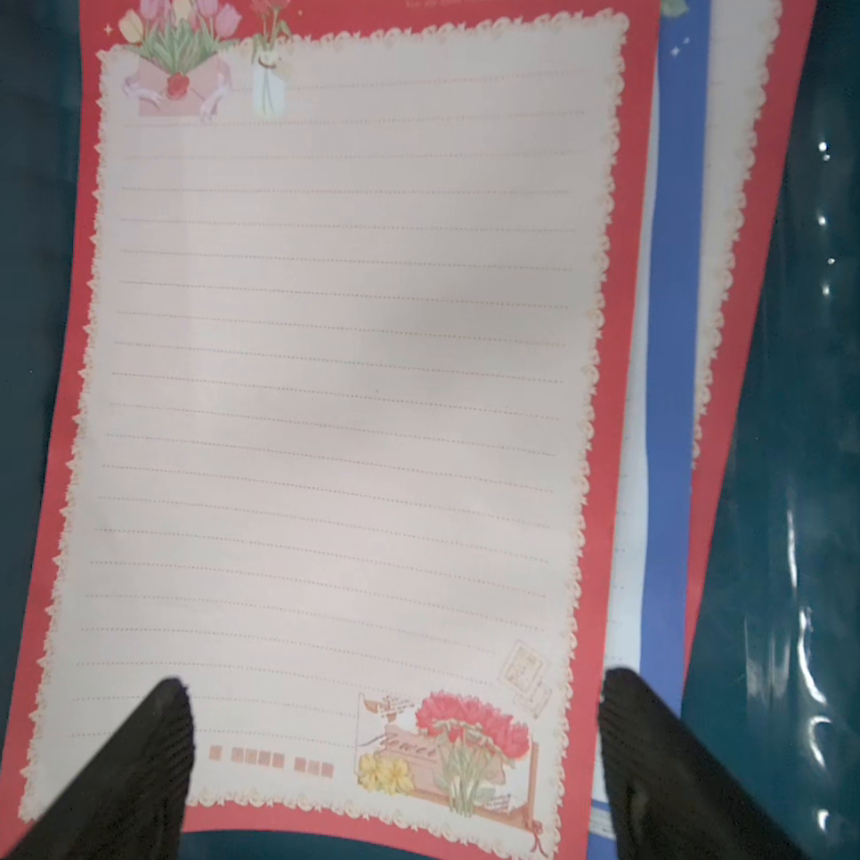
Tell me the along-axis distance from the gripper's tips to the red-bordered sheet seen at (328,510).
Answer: The gripper's remaining advance to be level with the red-bordered sheet seen at (328,510) is 3.1 in.
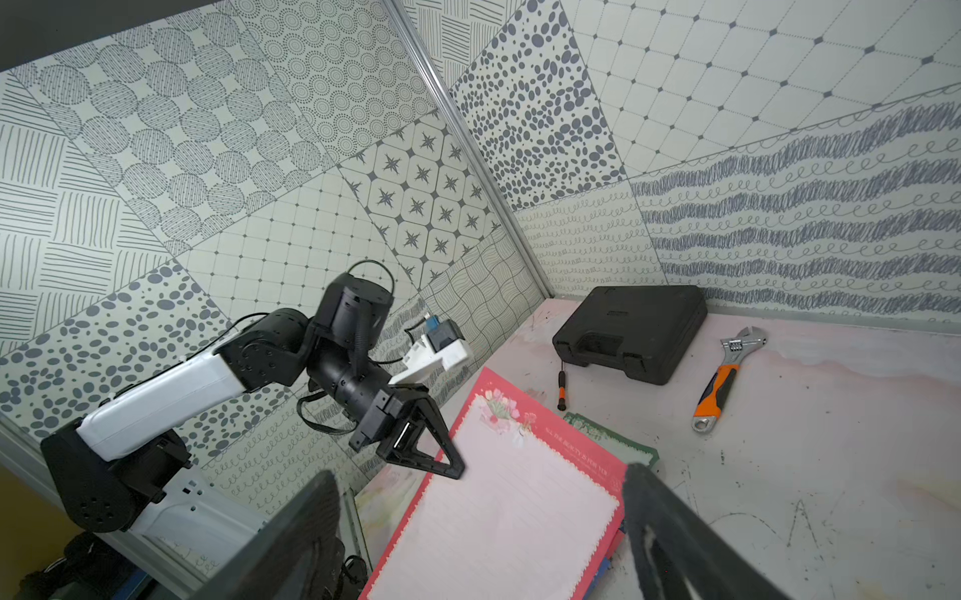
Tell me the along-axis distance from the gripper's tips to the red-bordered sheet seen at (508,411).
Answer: The gripper's remaining advance to be level with the red-bordered sheet seen at (508,411) is 7.6 in.
